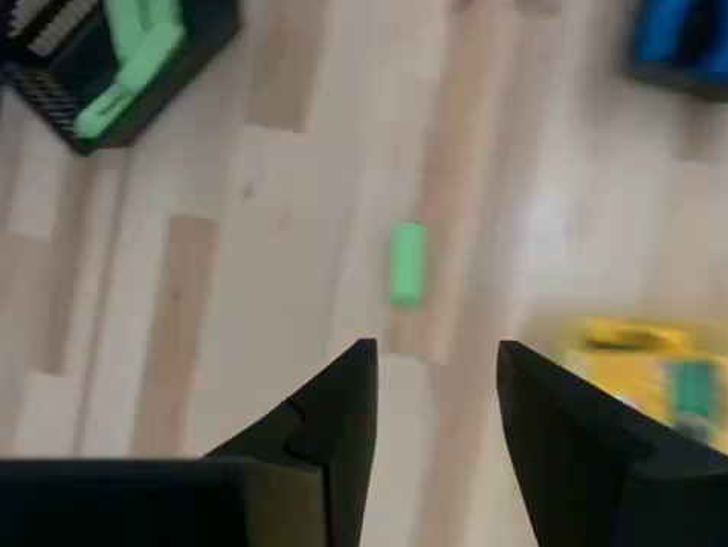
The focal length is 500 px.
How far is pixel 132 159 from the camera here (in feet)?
1.245

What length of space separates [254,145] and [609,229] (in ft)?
0.882

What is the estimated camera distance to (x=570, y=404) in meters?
0.072

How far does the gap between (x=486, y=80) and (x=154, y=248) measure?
27.5cm

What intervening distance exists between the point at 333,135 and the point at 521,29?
0.158 meters

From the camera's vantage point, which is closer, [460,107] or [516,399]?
[516,399]

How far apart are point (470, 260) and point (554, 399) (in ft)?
0.959

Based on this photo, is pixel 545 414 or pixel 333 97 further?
pixel 333 97

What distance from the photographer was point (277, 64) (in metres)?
0.370

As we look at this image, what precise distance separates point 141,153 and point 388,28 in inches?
8.11

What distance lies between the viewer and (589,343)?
1.103 ft

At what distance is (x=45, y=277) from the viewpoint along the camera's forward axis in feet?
1.265

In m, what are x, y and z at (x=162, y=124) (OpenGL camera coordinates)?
(-0.150, 0.111, -0.377)

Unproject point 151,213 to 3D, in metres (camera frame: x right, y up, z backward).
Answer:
(-0.158, 0.045, -0.379)

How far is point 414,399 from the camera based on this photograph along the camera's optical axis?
14.34 inches

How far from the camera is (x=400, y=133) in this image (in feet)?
1.193

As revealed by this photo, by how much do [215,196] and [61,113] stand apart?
11.2 cm

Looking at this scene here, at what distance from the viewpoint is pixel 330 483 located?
0.063 metres

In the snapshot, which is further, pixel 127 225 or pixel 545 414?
pixel 127 225

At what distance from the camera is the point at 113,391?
383 mm

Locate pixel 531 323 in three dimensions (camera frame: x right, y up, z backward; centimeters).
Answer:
(12.3, -3.6, -35.7)
